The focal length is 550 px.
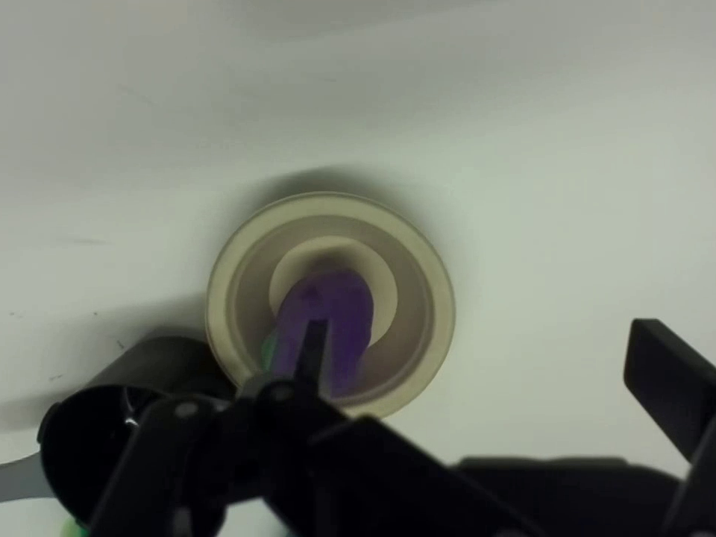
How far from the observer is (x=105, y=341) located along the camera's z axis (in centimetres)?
39.5

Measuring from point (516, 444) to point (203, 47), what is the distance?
0.349m

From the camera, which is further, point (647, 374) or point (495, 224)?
point (495, 224)

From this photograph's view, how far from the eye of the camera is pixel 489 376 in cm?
39.2

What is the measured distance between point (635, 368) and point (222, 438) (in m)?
0.115

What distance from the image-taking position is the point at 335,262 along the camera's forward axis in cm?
37.0

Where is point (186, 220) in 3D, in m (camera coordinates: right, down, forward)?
(-0.114, -0.032, 0.367)

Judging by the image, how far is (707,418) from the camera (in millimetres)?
121

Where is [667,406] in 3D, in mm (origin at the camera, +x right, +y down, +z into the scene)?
(78, 35, 136)

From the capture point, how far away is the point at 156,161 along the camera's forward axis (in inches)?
14.05

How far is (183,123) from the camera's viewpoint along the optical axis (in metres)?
0.349

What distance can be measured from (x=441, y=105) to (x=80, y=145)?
9.12 inches

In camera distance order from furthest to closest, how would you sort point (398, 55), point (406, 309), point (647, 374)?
point (406, 309) > point (398, 55) > point (647, 374)

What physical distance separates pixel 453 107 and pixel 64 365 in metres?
0.327

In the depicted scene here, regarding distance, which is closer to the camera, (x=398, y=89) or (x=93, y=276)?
(x=398, y=89)

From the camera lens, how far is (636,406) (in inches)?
15.53

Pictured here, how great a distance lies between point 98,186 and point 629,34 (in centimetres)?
34.5

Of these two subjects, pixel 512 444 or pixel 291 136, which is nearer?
pixel 291 136

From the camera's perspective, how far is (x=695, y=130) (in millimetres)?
337

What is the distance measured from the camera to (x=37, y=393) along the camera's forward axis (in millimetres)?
409

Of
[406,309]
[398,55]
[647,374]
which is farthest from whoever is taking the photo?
[406,309]

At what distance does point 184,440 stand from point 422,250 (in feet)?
0.813

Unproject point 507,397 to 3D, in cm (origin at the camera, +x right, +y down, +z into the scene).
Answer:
(10.9, 9.5, 39.7)
